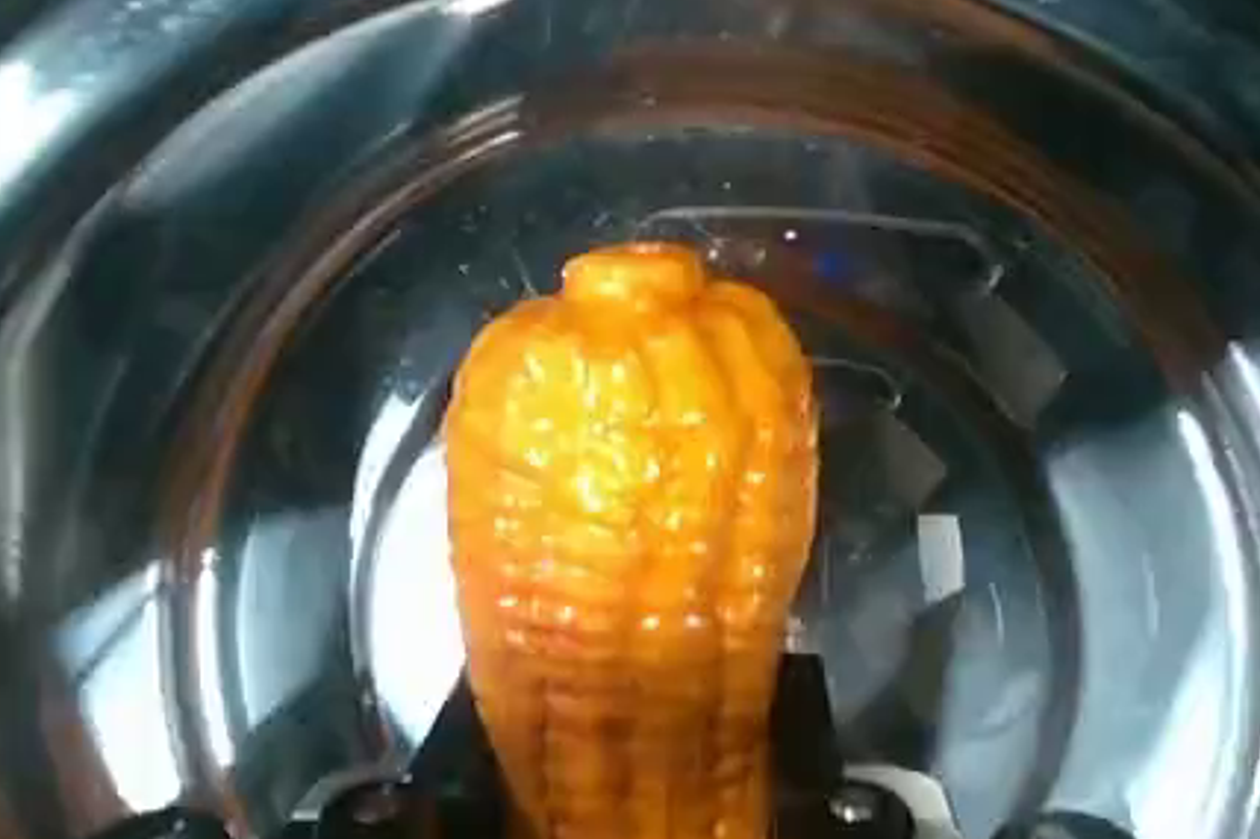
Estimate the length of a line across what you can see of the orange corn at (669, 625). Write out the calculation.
Real size ≈ 3.7 cm
Endpoints: (460, 625), (787, 625)
Size in pixels = 787 - 460 = 327 px
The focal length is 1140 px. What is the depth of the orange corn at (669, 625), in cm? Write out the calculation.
Depth = focal length · real size / size in pixels = 1140 · 3.7 / 327 = 12.9 cm
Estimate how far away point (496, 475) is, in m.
0.120
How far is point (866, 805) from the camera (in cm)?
10.8
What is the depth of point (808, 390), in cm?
13.7
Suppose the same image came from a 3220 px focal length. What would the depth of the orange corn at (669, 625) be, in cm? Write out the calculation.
Depth = focal length · real size / size in pixels = 3220 · 3.7 / 327 = 36.4 cm
